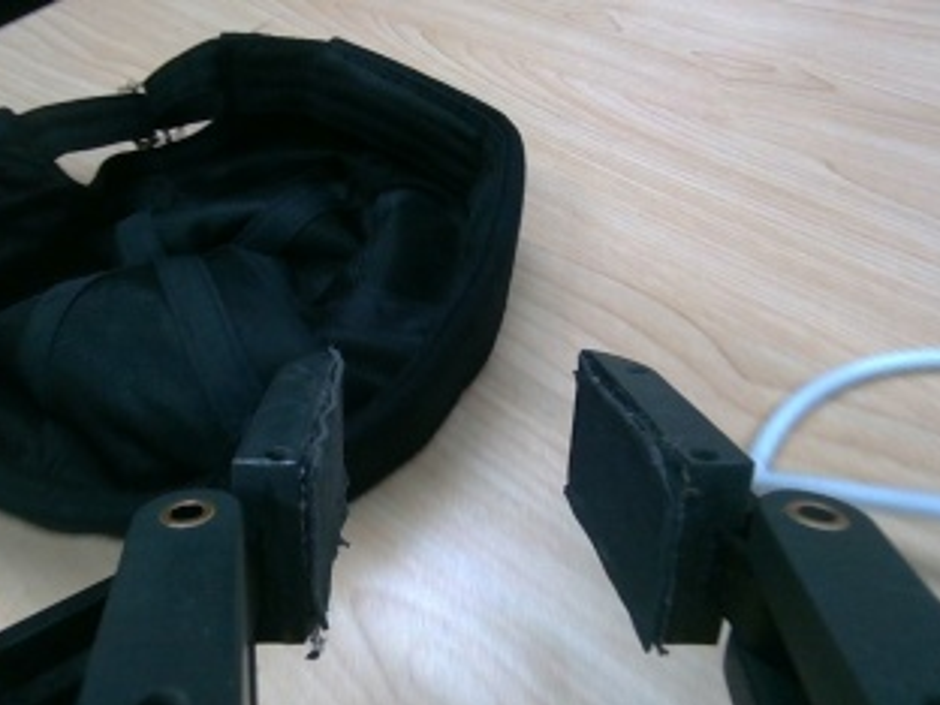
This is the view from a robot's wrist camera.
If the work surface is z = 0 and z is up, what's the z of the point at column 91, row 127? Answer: Approx. 4.0 centimeters.
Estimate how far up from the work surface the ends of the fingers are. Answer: Approx. 6.9 centimeters.
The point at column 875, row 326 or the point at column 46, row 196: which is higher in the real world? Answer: The point at column 46, row 196.
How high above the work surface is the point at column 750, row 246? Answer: Approx. 0.0 centimeters.
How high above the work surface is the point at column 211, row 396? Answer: Approx. 2.7 centimeters.
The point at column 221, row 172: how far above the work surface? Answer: Approx. 1.8 centimeters.
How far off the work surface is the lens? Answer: Approx. 16.3 centimeters.
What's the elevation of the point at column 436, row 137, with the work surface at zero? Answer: Approx. 3.4 centimeters.
